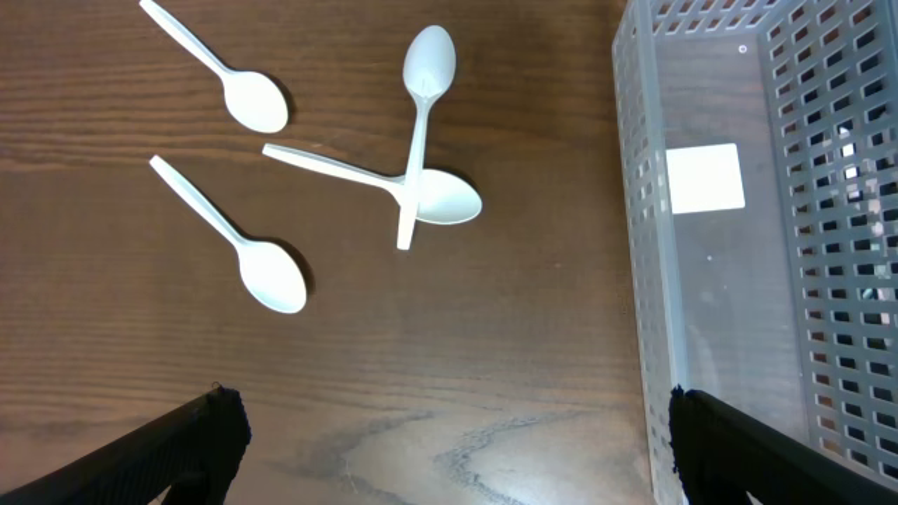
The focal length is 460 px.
1. Suppose a robot must pull the handle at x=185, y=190, not push it, so it lines up with the image centre. Which side of the handle should the gripper hold, right or left?
right
2. Hooking the handle and towing it leftward across the picture would take it which way, toward the centre or away from the centre?
away from the centre
